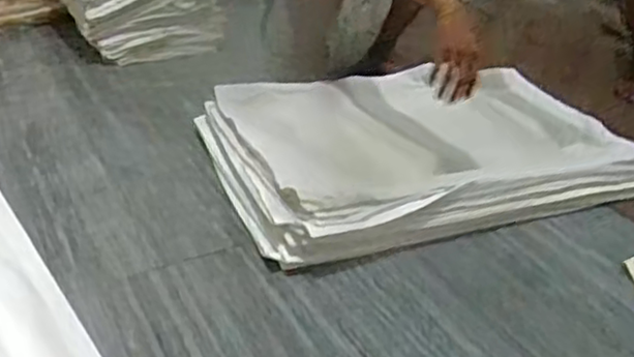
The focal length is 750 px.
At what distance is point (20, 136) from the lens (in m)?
1.632

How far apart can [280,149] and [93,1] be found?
0.804 meters

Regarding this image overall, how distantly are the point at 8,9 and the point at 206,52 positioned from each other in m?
0.663

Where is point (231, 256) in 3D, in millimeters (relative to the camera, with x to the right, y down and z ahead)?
(-142, 128, 1232)

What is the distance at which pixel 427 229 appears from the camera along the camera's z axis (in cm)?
128.8

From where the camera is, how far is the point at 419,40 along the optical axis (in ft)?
5.676

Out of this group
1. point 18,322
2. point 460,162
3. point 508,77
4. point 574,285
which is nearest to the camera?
point 18,322

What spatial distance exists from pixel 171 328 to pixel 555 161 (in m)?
0.880

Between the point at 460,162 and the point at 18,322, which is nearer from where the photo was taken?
the point at 18,322

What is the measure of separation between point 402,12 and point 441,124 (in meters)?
0.311

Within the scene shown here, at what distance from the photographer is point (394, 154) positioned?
4.992 feet

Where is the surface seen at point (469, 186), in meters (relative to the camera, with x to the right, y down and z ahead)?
(0.255, 0.014, 1.255)

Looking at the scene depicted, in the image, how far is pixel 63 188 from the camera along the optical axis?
144.2cm

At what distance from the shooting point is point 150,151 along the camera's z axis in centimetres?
160.7

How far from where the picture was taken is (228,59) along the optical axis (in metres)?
2.161

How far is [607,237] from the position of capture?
1307 millimetres

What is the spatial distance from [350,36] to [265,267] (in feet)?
2.563

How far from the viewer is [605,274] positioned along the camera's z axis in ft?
4.018

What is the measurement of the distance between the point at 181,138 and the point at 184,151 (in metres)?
0.078

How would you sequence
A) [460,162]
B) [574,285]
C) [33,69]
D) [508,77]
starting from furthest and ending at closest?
[33,69] > [508,77] > [460,162] > [574,285]

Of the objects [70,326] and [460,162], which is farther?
[460,162]

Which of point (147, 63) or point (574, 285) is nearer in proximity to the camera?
point (574, 285)

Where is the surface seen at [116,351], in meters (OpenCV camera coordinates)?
(-0.274, 0.236, 1.018)
